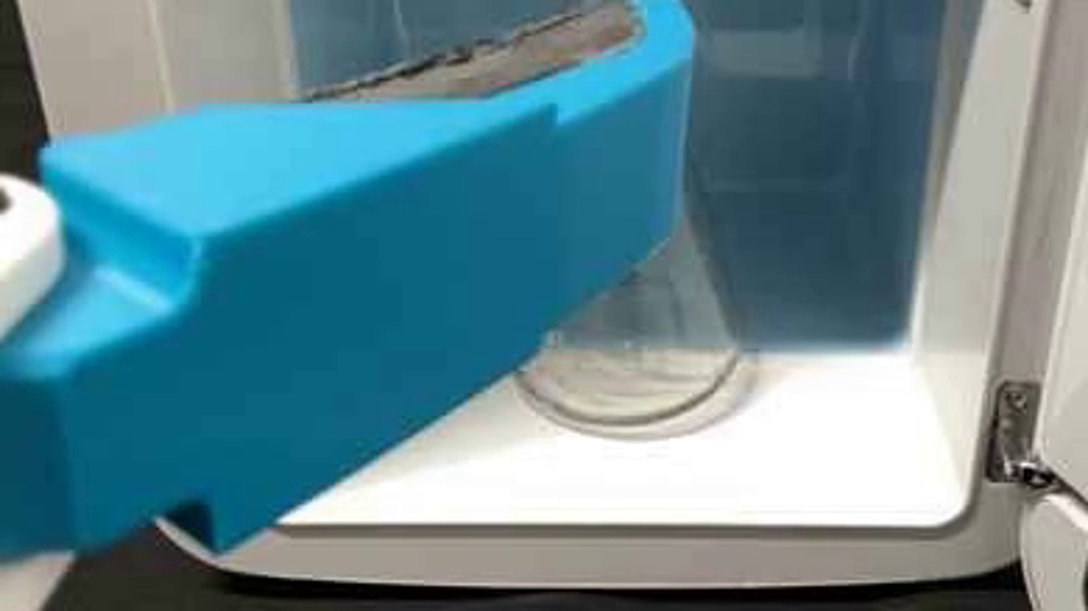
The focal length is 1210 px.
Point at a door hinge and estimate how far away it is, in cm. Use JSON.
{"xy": [1016, 464], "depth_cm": 32.9}
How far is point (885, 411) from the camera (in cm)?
39.4
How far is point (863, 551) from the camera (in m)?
0.357
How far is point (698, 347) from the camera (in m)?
0.399
